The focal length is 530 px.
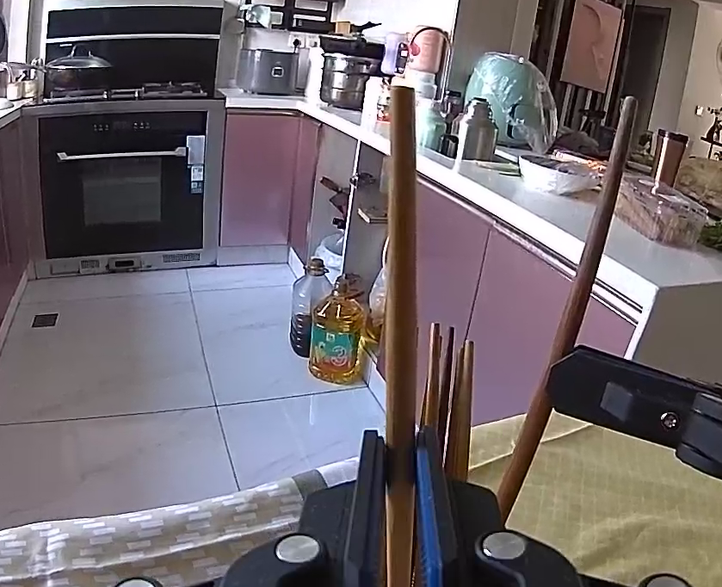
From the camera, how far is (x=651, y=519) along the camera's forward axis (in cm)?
37.7

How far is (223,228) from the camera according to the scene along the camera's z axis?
2377 millimetres

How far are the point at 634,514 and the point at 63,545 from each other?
0.448 meters

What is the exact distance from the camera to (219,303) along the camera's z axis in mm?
2139

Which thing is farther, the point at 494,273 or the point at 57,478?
the point at 57,478

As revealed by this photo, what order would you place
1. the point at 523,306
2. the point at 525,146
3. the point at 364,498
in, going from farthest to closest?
1. the point at 525,146
2. the point at 523,306
3. the point at 364,498

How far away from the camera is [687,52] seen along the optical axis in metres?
3.581

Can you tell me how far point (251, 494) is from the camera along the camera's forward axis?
36.1 centimetres

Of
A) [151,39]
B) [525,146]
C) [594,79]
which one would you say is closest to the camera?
[525,146]

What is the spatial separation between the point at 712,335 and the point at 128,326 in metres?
1.868

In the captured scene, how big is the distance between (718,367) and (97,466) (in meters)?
1.505

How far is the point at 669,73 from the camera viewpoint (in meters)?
3.655

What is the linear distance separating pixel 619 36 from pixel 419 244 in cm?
316.1

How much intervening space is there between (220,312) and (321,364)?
563 millimetres

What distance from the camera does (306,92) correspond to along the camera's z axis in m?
2.373

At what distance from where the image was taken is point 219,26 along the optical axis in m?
2.310

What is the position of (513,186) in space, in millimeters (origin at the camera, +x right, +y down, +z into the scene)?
(328, -234, 1104)

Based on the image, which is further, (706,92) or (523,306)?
(706,92)

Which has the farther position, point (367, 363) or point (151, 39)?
point (151, 39)

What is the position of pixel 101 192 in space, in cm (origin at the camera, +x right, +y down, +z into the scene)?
(-112.5, -43.9, 207.1)

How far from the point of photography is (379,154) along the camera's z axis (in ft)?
5.388

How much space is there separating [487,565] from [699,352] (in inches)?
36.17

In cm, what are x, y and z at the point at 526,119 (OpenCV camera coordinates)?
(52.1, -56.1, 157.6)
